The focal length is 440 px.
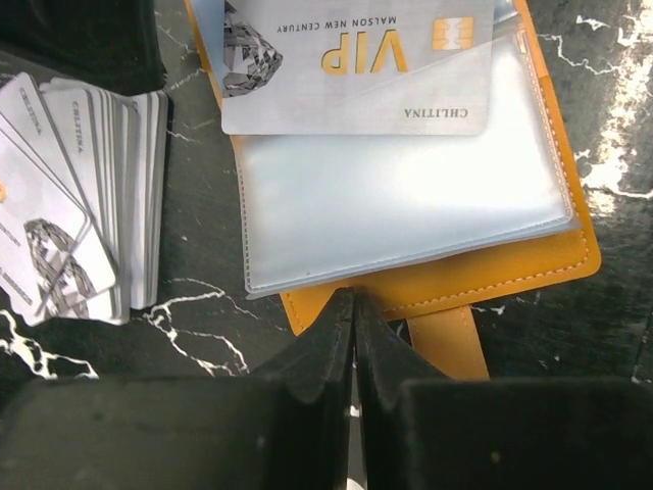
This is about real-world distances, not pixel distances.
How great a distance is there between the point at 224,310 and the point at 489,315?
99 mm

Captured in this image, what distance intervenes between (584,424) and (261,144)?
5.20 inches

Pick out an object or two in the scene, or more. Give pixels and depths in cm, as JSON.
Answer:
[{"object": "card holder", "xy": [506, 271], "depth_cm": 13.3}, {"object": "white VIP credit card", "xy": [358, 66], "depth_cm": 12.9}]

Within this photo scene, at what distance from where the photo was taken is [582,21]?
0.393 ft

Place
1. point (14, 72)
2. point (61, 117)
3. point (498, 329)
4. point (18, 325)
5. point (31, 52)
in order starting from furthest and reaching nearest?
point (18, 325), point (14, 72), point (61, 117), point (498, 329), point (31, 52)

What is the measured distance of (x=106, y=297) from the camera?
0.172 metres

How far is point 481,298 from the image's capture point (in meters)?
0.136

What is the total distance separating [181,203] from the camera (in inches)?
6.97

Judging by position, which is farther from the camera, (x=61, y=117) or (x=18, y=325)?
(x=18, y=325)

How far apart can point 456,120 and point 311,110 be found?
0.144ft

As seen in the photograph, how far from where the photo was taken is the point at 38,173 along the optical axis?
173 mm

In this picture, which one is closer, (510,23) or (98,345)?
(510,23)

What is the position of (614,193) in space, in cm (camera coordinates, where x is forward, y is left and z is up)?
(12.2, -8.4, 1.5)

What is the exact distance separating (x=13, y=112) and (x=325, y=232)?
0.132 meters

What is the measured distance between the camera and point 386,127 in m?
0.127

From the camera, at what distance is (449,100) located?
121mm

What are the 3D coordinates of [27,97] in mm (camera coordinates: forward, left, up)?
(172, 111, 55)

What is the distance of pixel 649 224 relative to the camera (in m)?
0.120
